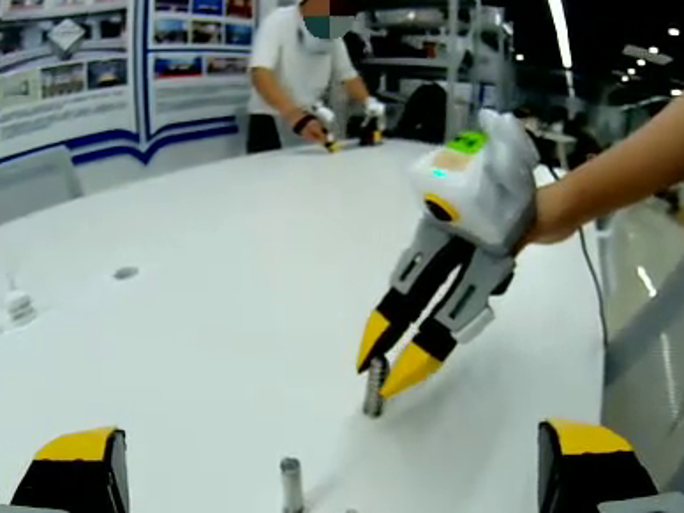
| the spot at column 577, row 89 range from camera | 402 cm |
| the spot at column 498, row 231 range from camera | 22 cm |
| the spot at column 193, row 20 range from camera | 194 cm |
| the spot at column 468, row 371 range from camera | 33 cm |
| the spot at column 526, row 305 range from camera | 44 cm |
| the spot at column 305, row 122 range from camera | 123 cm |
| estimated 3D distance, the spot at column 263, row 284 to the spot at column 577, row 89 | 542 cm |
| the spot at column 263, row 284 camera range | 47 cm |
